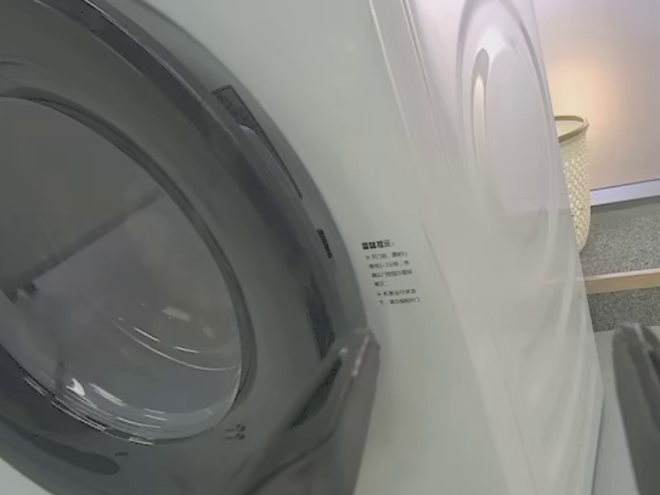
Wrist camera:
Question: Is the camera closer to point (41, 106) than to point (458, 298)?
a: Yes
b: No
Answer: b

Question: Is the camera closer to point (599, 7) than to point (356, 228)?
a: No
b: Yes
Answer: a

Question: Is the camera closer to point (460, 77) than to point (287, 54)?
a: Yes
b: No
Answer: b

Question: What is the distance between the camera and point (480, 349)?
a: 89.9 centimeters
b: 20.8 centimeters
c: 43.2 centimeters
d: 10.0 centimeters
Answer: c

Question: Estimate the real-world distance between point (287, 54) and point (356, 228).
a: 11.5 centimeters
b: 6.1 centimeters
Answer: a

